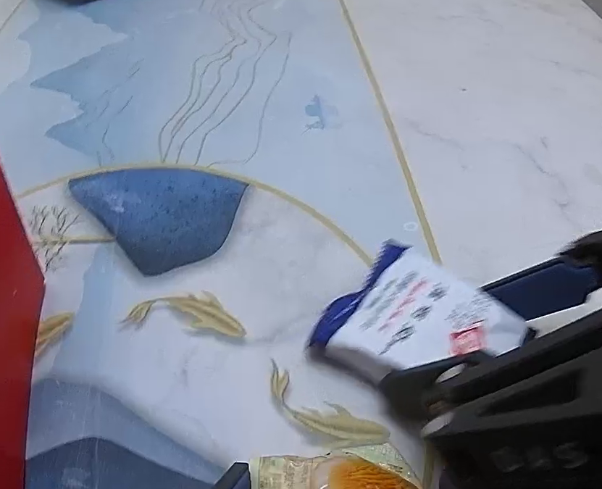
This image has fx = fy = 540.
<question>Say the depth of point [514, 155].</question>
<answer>Maybe 30.6 centimeters.</answer>
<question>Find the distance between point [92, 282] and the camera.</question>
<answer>The camera is 21.9 centimeters from point [92, 282].</answer>
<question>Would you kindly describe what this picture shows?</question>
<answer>A black gripper is next to a small white and blue packet above a decorated marble-look surface, with another packet at the bottom and a red object at the left edge.</answer>
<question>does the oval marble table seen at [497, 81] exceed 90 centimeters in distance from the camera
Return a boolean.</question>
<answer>False</answer>
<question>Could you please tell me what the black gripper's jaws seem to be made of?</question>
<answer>They seem to be made of hard black plastic.</answer>
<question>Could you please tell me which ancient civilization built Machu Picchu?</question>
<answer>The Inca civilization built Machu Picchu.</answer>
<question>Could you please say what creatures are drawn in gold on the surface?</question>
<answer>Golden fish are drawn on the surface.</answer>
